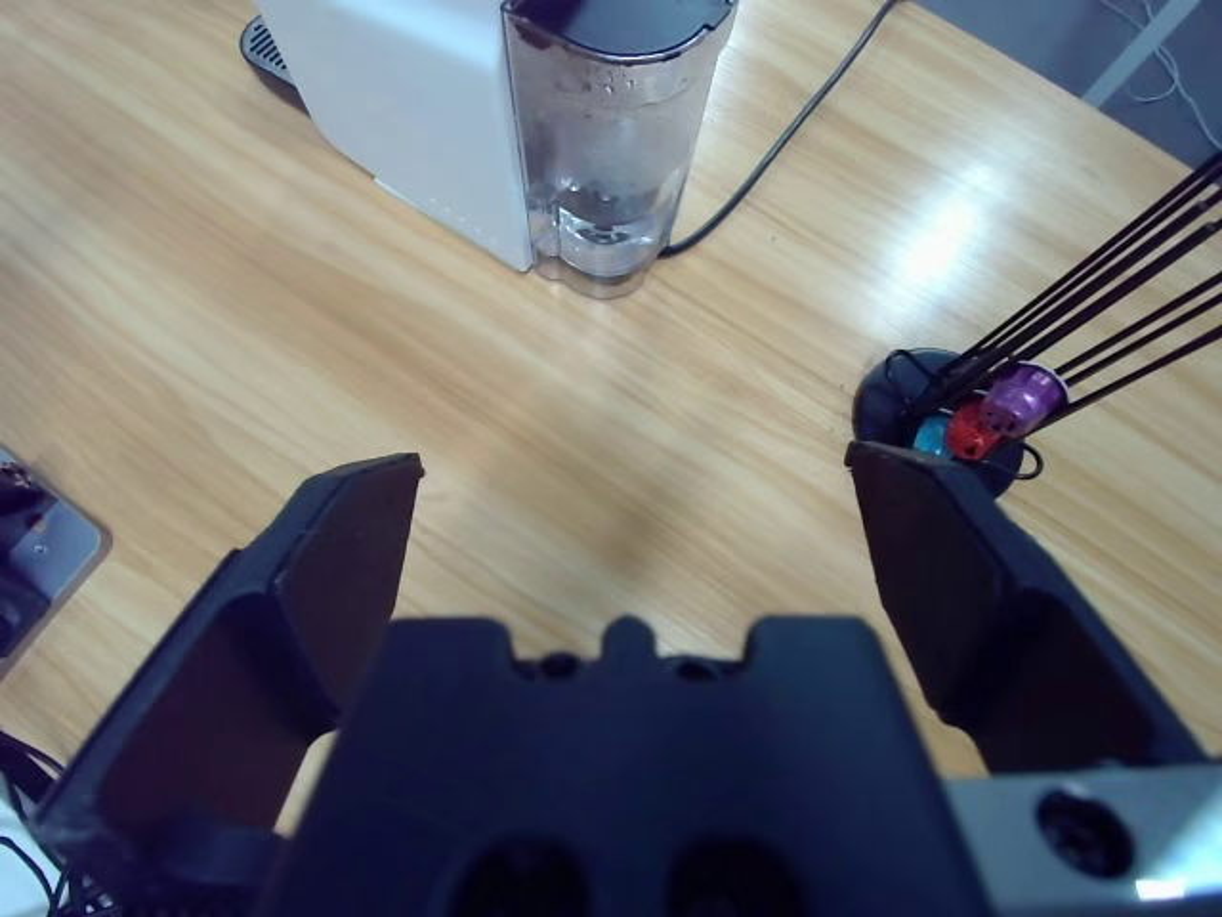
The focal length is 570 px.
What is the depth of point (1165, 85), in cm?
164.4
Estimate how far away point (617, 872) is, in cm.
4.0
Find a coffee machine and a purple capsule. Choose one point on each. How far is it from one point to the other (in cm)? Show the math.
Coffee machine: pixel (531, 123), depth ≈ 26.5 cm
Purple capsule: pixel (1020, 400), depth ≈ 26.7 cm
Gap across the image ≈ 26.5 cm
Depth gap = 26.7 - 26.5 = 0.2 cm
Straight-line distance = √(gap across the image² + depth gap²) = √(26.5² + 0.2²) = 26.5 cm
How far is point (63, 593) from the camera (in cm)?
30.1
